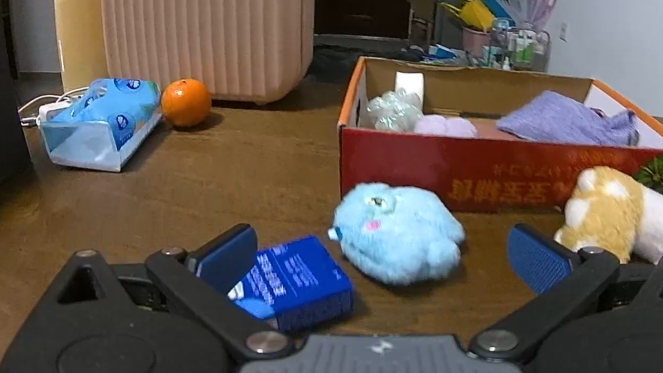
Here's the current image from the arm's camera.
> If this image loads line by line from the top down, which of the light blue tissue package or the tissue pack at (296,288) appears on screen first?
the light blue tissue package
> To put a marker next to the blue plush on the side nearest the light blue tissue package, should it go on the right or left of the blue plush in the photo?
left
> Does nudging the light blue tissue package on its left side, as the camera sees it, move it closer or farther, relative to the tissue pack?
closer
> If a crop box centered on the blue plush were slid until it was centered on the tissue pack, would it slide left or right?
left
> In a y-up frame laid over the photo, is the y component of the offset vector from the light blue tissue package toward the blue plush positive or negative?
negative
